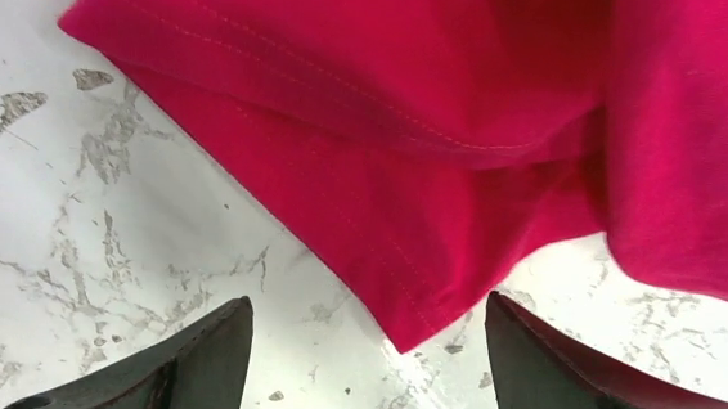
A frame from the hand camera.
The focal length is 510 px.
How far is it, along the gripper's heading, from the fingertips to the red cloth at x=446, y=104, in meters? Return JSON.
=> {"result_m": 0.022}
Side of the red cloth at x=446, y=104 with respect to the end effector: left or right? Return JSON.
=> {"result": "right"}
